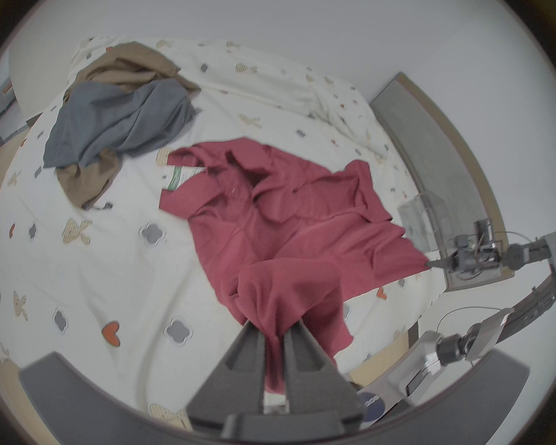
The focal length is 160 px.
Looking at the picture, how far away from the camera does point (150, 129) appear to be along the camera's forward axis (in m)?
0.240

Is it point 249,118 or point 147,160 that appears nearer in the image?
point 147,160

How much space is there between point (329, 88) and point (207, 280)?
110.2 centimetres

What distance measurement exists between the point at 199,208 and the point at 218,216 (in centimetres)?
3.4

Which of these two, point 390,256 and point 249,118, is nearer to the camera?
point 390,256

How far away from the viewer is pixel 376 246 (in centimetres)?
33.6

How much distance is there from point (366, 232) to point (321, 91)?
70.0 cm

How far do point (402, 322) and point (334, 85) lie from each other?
4.080ft

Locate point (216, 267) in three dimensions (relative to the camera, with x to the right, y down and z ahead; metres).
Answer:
(-0.095, 0.069, 0.229)

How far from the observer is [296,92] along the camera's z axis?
50.3 cm

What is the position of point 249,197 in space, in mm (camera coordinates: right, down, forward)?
(-56, -51, 315)

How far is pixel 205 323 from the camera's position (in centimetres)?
21.3

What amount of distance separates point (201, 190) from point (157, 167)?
5.24 inches

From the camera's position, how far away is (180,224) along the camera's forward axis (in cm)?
25.6

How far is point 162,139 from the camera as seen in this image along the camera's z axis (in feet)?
0.921

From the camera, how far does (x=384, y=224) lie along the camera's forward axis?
370 millimetres

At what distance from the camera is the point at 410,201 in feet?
1.691

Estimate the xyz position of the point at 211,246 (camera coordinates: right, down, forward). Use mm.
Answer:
(-106, 38, 242)

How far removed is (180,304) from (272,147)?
372 mm

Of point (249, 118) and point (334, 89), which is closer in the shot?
point (249, 118)

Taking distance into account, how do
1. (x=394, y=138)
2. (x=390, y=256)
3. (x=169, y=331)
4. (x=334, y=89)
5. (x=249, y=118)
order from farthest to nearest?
(x=394, y=138), (x=334, y=89), (x=249, y=118), (x=390, y=256), (x=169, y=331)

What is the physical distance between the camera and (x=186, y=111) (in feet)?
1.014

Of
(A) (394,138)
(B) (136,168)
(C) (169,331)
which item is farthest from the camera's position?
(A) (394,138)
